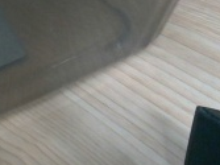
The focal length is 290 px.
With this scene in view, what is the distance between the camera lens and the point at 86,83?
0.456 ft

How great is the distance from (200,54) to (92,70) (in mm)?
57

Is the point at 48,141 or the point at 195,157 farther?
the point at 48,141

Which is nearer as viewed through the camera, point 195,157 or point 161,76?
point 195,157

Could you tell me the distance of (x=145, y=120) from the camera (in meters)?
0.13

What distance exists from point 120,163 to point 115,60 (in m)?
0.06

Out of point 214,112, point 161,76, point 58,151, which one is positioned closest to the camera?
point 214,112

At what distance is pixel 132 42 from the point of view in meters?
0.16

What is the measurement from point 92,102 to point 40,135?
2.9 centimetres

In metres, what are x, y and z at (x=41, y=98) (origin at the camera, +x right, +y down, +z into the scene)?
(-0.032, 0.007, 0.130)

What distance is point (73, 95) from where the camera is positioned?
0.13 meters

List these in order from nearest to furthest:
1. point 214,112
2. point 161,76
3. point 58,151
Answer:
point 214,112 → point 58,151 → point 161,76

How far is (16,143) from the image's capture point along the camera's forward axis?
11.4 centimetres

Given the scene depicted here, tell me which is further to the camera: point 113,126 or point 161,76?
point 161,76

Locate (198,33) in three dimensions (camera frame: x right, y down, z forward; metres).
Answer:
(0.046, -0.026, 0.173)

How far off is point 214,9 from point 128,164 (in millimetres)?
113

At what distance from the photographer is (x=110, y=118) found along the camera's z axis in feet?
0.43

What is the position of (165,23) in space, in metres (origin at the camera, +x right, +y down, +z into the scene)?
(0.029, -0.032, 0.171)

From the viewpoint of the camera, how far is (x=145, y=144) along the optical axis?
125mm

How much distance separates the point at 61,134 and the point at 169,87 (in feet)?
0.19

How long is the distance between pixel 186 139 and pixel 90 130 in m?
0.04

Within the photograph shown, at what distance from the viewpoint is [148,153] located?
4.83 inches

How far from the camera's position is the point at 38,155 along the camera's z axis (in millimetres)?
113
